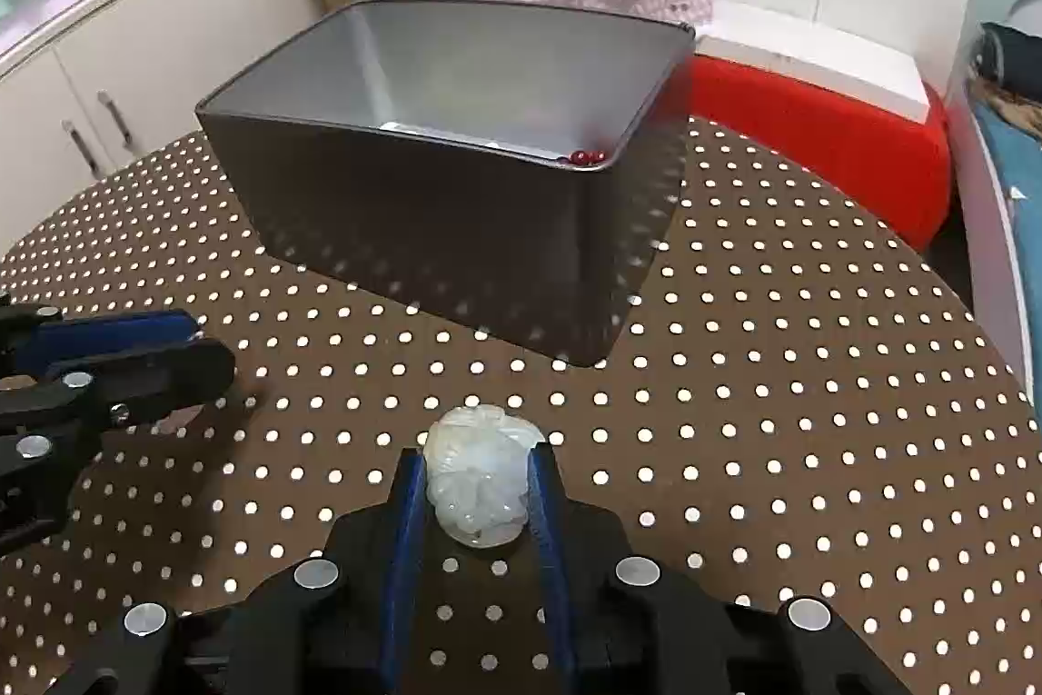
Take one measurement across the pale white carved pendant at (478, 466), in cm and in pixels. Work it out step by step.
Actual size: about 3.4 cm
Opposite edges: (463, 543), (491, 404)
Apparent size = sqrt((491 - 463)^2 + (543 - 404)^2) = 142 px
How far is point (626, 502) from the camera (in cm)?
13.4
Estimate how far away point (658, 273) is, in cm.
17.9
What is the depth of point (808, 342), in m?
0.153
